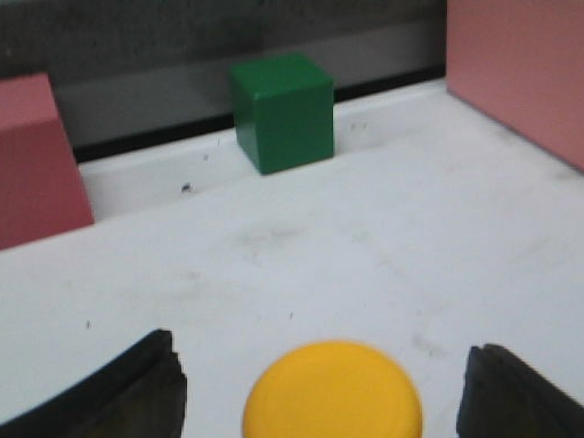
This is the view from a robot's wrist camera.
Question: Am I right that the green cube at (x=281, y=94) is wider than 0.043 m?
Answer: yes

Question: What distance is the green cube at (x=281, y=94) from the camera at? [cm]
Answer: about 31.0 cm

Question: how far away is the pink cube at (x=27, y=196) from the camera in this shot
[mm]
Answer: about 276 mm

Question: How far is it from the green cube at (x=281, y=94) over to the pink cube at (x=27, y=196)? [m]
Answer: about 0.139 m

